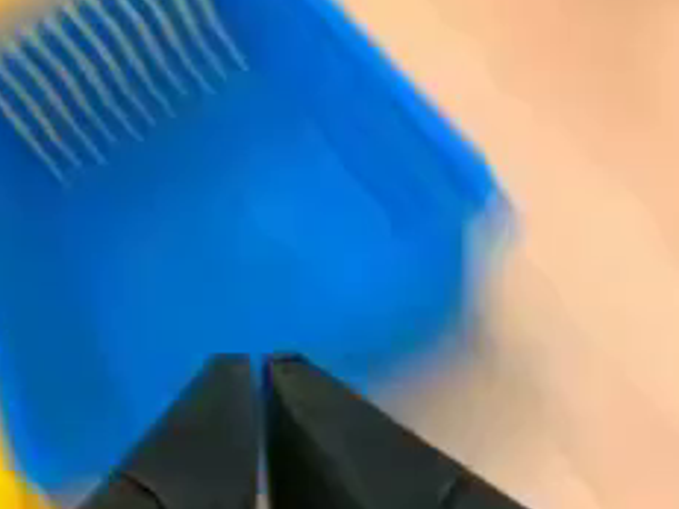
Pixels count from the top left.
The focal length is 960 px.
point (154, 160) distance to camera:
29.3cm
point (410, 1) distance to camera:
30.3cm
estimated depth of point (307, 351):
22.0cm
point (295, 236) distance to camera:
26.5cm
camera range to point (648, 292):
23.4cm
